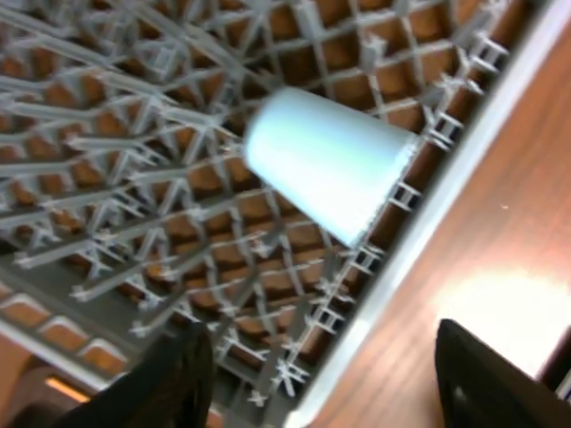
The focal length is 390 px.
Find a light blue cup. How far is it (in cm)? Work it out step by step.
Position in the image: (324, 161)
Opposite edges: (259, 109), (389, 196)
Apparent size = sqrt((389 - 259)**2 + (196 - 109)**2) = 156 px
Real size ~ 8.6 cm
Distance from the camera = focal length * real size / apparent size = 390 * 8.6 / 156 = 21.5 cm
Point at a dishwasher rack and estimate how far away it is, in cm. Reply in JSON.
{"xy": [81, 178], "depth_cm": 37.6}
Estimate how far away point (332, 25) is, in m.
0.329
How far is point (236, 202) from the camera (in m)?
0.358
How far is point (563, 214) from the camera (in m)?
0.337
